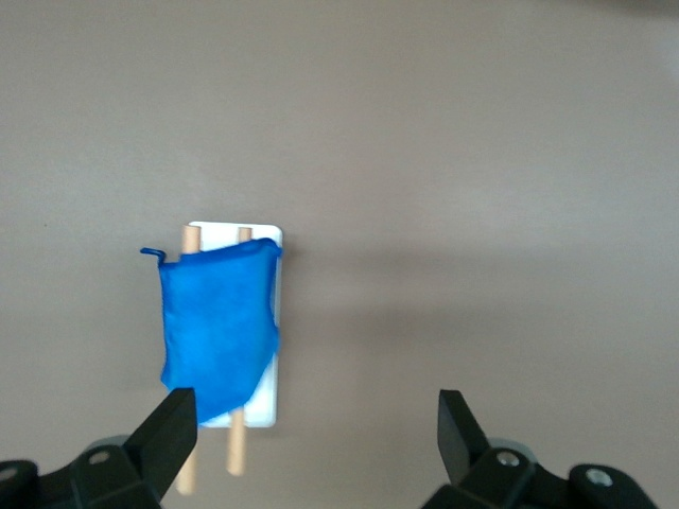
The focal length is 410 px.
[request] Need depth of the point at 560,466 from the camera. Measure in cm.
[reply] around 55.3 cm
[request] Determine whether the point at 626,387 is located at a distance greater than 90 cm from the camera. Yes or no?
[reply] no
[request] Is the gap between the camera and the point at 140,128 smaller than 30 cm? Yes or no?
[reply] no
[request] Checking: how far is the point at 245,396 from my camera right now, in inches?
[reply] around 15.2 in
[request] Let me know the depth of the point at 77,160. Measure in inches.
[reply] around 18.0 in
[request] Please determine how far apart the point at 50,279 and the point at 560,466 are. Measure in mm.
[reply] around 685 mm
